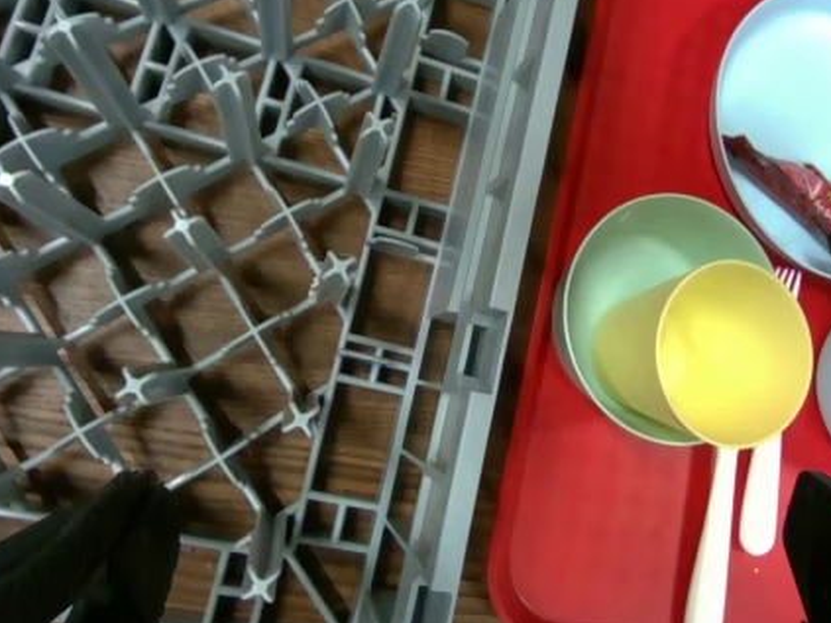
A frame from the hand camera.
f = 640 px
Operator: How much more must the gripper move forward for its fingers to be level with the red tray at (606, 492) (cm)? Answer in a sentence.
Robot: The approach depth from the fingertips to the red tray at (606, 492) is about 17.9 centimetres.
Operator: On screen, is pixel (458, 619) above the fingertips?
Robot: No.
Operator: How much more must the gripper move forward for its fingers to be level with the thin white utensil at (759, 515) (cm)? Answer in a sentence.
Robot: The approach depth from the fingertips to the thin white utensil at (759, 515) is about 18.4 centimetres.
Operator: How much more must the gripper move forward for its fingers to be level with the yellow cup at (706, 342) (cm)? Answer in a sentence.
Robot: The approach depth from the fingertips to the yellow cup at (706, 342) is about 20.3 centimetres.
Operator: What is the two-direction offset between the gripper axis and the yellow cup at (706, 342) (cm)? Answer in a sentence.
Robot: To center the yellow cup at (706, 342) on the tool axis, the gripper moves 11.3 centimetres to the right and 9.7 centimetres down.
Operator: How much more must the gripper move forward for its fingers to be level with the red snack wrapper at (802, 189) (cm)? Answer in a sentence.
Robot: The approach depth from the fingertips to the red snack wrapper at (802, 189) is about 28.5 centimetres.
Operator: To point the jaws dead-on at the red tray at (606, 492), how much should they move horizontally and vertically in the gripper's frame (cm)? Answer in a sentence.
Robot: To center the red tray at (606, 492) on the tool axis, the gripper moves 6.5 centimetres to the right and 17.4 centimetres down.
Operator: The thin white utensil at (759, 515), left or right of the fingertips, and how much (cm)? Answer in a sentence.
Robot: Laterally, the thin white utensil at (759, 515) lies away from the gripper tips by 15.2 centimetres to the right.
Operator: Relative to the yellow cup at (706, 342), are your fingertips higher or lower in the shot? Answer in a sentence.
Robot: The fingertips are lower in the shot.
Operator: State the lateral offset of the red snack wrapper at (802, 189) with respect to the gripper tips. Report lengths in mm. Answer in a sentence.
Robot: To line the gripper up with the red snack wrapper at (802, 189), it needs to move 187 millimetres to the right.
